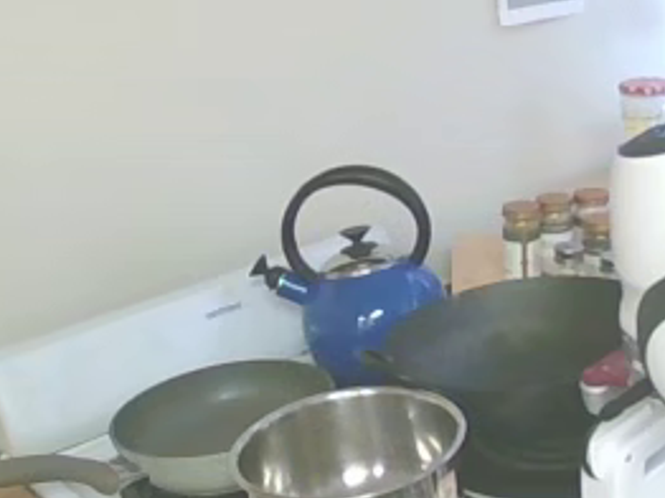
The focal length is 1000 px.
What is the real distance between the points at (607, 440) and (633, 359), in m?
0.058
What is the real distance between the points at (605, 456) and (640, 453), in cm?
2.4
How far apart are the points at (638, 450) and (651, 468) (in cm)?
2.4
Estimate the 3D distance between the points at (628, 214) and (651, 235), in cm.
1.9
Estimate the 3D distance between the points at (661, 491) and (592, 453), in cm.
6.8
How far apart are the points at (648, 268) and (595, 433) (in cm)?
11.2
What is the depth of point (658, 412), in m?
0.657
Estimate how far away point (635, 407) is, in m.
0.657
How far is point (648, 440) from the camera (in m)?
0.650
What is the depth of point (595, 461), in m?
0.647
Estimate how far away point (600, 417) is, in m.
0.640
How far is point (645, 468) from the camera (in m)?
0.662
